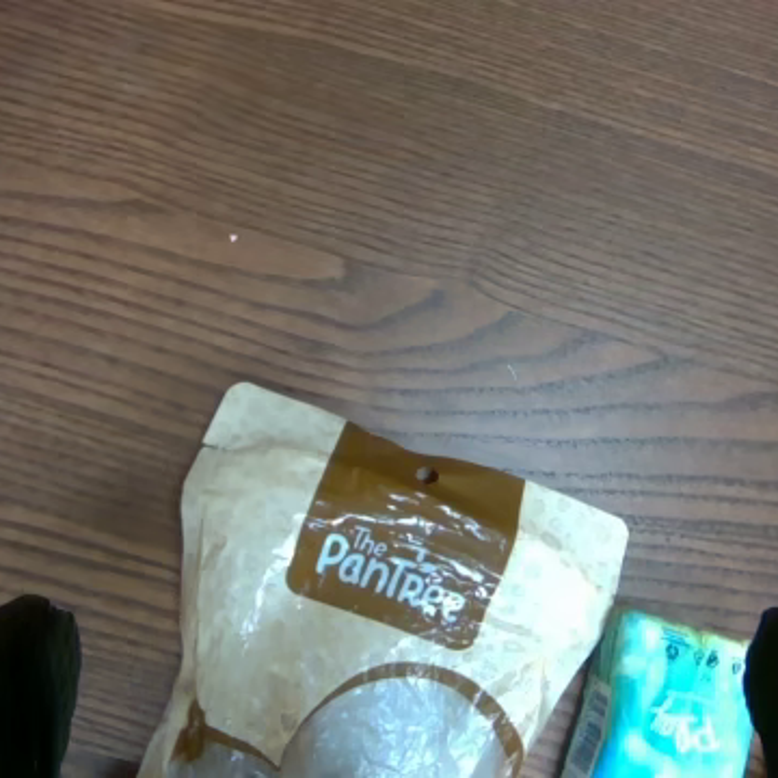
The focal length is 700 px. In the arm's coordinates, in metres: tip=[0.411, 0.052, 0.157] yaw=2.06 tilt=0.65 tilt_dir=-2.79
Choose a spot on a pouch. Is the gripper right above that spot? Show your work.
Pouch: pixel (385, 539)
Where the gripper would land: (359, 570)
Offset right in the image ≈ 0.008 m
Offset up in the image ≈ 0.011 m
Image right, in the arm's axes = (cos(yaw), sin(yaw)) = (cos(2.06), sin(2.06)) = (-0.470, 0.883)
Image up, in the arm's axes = (-sin(yaw), cos(yaw)) = (-0.883, -0.470)
Move = offset right × image right + offset up × image up = 0.008 × (-0.470, 0.883) + 0.011 × (-0.883, -0.470) = (-0.013, 0.002) m
Target = tip + move = (0.411, 0.052) + (-0.013, 0.002) = (0.398, 0.054) m
Distance to move = √((-0.013)² + 0.002²) = 0.013 m
Lined up (within 0.02 m)? 0.013 < 0.02, so yes
